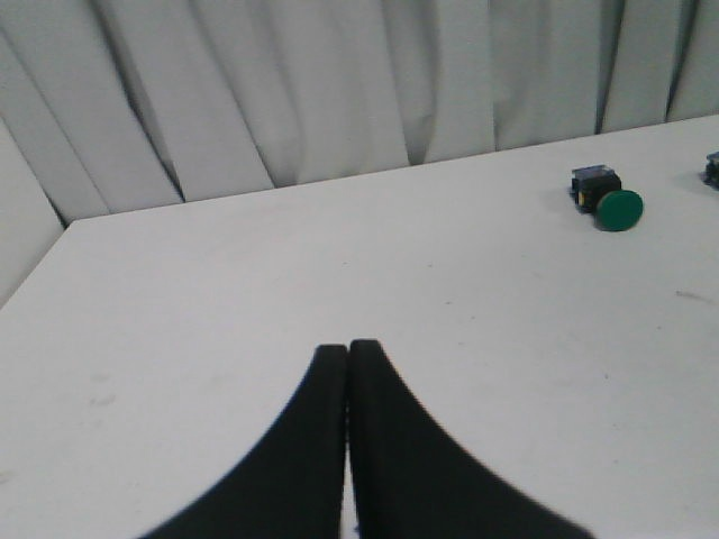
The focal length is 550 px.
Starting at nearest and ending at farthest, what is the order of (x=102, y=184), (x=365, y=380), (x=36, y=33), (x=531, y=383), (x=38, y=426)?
1. (x=365, y=380)
2. (x=531, y=383)
3. (x=38, y=426)
4. (x=36, y=33)
5. (x=102, y=184)

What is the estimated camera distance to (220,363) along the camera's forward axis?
0.43m

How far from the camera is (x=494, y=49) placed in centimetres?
60.4

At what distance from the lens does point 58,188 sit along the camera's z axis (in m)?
0.66

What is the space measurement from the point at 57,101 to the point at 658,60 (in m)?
0.65

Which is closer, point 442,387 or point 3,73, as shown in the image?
point 442,387

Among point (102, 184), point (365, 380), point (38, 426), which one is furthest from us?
point (102, 184)

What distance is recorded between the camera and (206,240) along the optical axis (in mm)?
598

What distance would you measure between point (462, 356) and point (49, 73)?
0.51 m

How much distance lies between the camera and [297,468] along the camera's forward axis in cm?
7.1

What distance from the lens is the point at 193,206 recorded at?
2.224 ft

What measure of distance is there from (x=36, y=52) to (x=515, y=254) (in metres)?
0.52

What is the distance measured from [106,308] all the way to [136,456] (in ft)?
0.64

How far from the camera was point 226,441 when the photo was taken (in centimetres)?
36.8

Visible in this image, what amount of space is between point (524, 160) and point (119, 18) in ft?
1.49

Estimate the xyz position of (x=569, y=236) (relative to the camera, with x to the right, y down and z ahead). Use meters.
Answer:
(0.188, -0.007, 0.498)

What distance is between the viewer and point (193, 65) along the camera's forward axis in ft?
1.90

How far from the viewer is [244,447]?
1.182 ft

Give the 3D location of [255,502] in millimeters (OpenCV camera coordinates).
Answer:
(-12, 30, 64)

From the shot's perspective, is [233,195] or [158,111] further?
[233,195]

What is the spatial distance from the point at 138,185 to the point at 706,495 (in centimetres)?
61.5

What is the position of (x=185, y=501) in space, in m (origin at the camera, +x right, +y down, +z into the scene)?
(-0.105, 0.155, 0.336)
